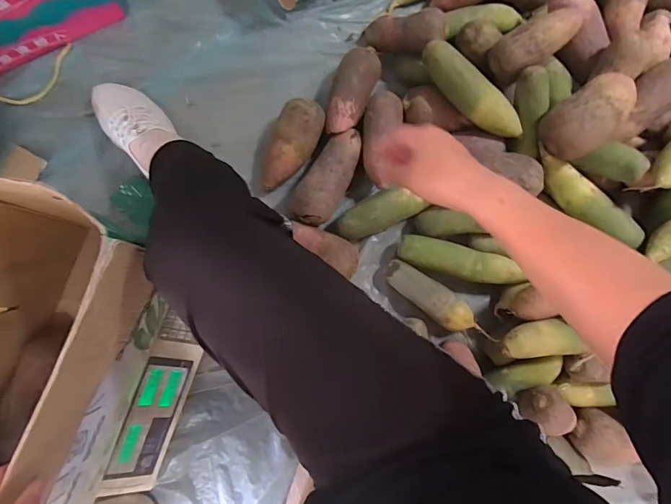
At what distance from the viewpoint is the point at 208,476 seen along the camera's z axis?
65.8 centimetres

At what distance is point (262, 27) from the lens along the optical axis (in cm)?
72.1

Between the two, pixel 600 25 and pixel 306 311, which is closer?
pixel 306 311

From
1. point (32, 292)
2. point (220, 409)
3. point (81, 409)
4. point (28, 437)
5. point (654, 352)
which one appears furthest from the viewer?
point (220, 409)

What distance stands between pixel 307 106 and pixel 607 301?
50.6cm

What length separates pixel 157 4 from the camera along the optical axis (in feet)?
2.335

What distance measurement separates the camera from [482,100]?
2.119 feet

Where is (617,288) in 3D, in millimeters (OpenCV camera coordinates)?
(190, 25, 275)

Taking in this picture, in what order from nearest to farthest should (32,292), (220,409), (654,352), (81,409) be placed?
1. (654,352)
2. (81,409)
3. (32,292)
4. (220,409)

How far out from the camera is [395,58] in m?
0.734

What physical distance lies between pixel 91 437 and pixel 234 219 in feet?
1.008

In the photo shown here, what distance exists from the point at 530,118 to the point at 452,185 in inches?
15.06

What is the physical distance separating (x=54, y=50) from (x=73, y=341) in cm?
61.1

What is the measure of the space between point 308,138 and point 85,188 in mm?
388

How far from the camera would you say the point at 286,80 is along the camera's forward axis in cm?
71.5

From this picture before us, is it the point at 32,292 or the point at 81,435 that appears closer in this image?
the point at 81,435

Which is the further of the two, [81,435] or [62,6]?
[62,6]

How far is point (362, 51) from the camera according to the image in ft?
2.193

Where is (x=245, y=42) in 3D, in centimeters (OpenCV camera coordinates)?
(-15.8, -36.8, 71.6)

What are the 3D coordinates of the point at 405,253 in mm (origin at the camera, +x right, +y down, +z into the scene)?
(114, 2, 669)

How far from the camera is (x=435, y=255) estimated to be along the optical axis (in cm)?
66.3

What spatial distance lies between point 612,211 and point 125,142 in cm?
75.7

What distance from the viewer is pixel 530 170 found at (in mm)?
611
